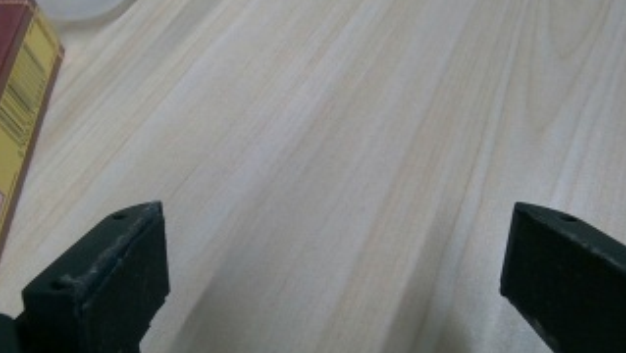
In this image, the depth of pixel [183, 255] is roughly 4.7 inches.
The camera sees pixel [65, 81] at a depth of 5.9 inches.
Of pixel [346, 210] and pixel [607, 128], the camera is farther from pixel [607, 128].
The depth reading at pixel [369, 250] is 4.9 inches.
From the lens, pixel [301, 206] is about 5.1 inches away.
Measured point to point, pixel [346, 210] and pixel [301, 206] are 0.5 inches apart.
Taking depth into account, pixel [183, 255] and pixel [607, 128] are 5.9 inches apart.
